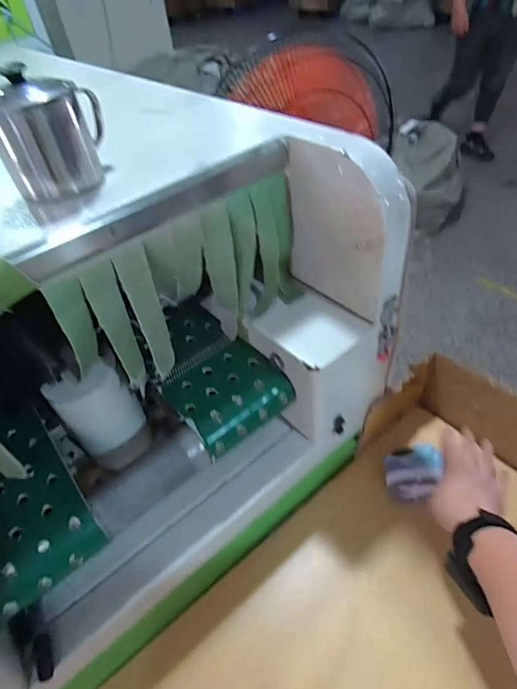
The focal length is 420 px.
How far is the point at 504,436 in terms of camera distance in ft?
2.235

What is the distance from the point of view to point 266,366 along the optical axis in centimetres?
56.6

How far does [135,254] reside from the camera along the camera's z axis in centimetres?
43.4

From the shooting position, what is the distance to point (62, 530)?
44.4cm

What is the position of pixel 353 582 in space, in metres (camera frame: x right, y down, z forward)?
(0.134, 0.335, 0.600)

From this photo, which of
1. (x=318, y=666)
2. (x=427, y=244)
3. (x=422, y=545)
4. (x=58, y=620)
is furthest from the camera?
(x=427, y=244)

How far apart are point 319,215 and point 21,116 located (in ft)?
1.062

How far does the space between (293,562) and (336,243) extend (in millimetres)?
461

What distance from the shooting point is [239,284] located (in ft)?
1.814

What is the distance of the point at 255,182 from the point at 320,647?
1.918ft

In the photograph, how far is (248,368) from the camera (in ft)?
1.865

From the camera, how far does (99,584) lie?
0.515 metres

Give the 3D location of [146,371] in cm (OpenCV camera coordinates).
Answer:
(-14.3, 3.4, 53.4)

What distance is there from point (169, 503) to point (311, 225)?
0.412m

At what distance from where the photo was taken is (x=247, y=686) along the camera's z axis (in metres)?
0.525

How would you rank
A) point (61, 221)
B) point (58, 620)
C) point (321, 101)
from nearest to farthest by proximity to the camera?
point (61, 221) < point (58, 620) < point (321, 101)

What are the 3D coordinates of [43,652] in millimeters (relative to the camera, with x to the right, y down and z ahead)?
(-237, 339, 460)

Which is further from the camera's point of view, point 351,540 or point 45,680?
point 351,540

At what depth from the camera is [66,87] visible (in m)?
0.388

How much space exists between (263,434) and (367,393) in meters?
0.164

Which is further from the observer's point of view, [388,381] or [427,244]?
[427,244]

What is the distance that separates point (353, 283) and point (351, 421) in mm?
211

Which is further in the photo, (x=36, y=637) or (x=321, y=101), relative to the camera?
(x=321, y=101)
